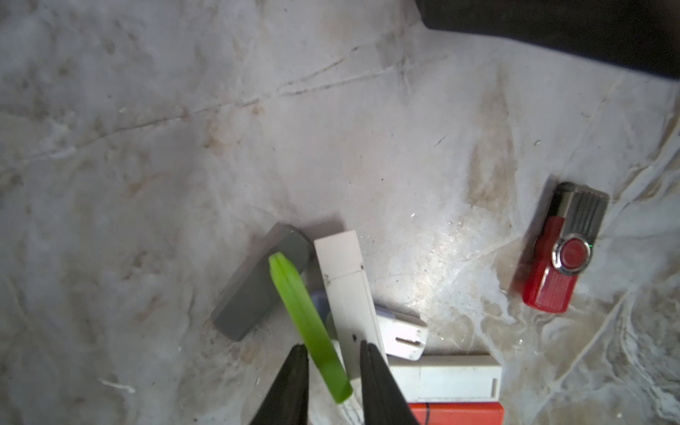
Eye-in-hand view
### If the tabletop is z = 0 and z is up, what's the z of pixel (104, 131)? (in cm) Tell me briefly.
Measured up from the tabletop, pixel (104, 131) is at 0.0 cm.

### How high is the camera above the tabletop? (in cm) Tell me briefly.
The lens's height over the tabletop is 10.4 cm.

